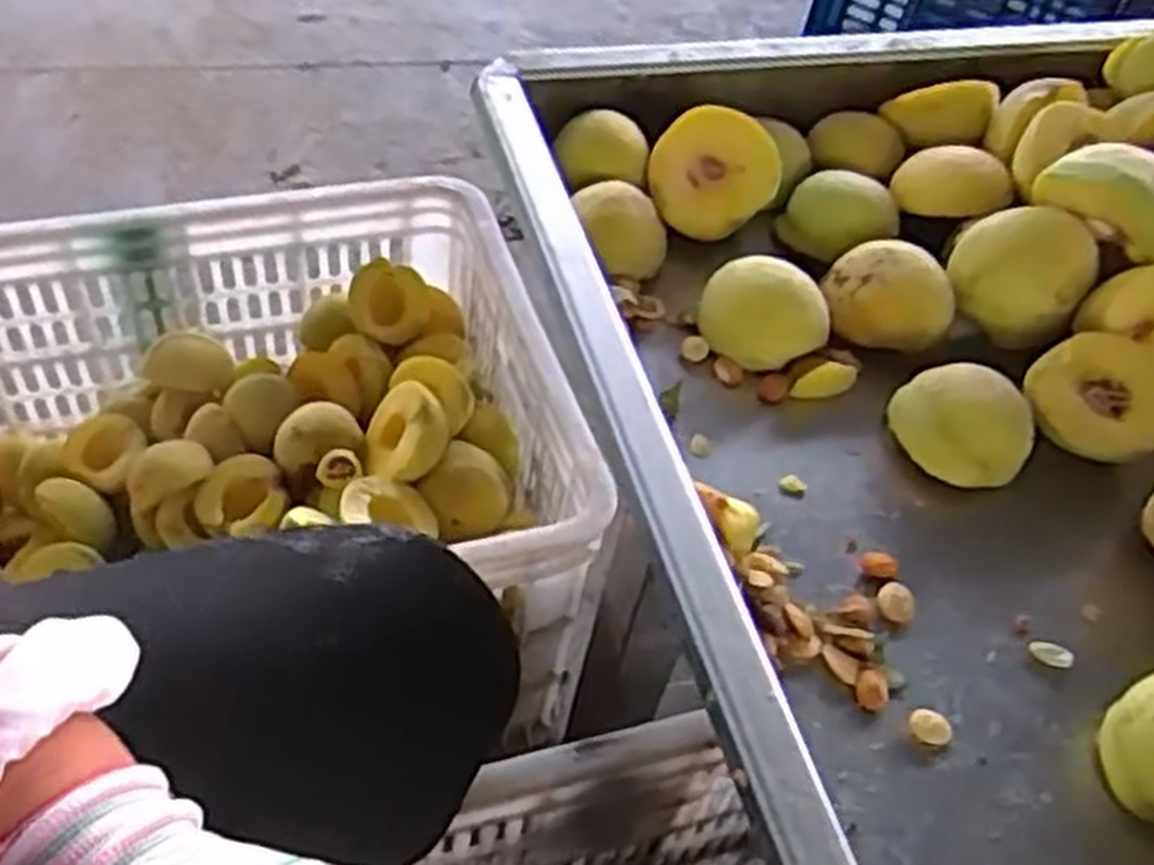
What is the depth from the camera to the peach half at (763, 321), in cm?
51.9
